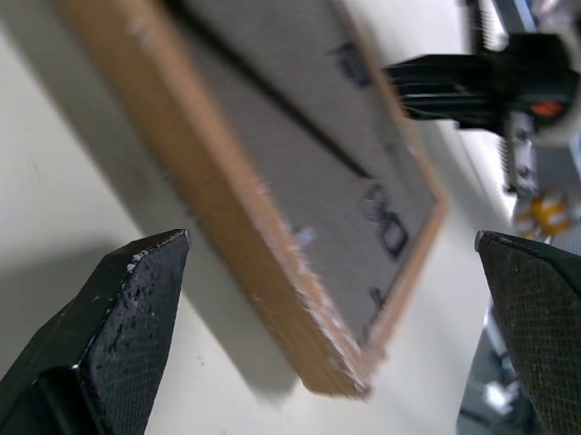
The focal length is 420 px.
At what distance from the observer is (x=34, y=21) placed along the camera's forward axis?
0.103m

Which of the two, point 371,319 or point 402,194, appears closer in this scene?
point 371,319

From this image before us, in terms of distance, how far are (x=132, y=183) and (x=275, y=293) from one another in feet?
0.163

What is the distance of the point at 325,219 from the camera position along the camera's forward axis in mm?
132

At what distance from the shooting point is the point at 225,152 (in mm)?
104

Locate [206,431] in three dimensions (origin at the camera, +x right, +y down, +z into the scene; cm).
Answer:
(-2.2, 5.7, 10.9)

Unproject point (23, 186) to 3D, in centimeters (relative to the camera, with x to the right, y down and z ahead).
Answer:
(-6.0, -0.7, 9.2)

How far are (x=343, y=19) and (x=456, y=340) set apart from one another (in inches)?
7.35

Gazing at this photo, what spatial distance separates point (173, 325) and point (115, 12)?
7.2 centimetres

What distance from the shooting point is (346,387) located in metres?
0.122

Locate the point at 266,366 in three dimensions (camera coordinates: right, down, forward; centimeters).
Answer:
(-0.7, 4.7, 13.1)

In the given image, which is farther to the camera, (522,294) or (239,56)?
(239,56)

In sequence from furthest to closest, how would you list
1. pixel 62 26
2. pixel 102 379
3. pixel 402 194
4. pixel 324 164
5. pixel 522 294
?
pixel 402 194, pixel 324 164, pixel 62 26, pixel 522 294, pixel 102 379

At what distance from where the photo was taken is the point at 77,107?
0.346ft

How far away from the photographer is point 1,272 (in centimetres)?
8.5

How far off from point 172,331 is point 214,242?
3.9 centimetres

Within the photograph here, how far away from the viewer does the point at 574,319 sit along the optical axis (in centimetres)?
6.7

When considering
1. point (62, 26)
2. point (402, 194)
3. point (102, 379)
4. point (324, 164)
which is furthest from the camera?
point (402, 194)

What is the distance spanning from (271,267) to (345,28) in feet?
0.416

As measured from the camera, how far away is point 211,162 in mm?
103

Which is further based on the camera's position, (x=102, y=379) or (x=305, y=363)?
(x=305, y=363)

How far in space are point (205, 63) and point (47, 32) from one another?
0.041m

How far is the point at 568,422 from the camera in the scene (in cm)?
6.8
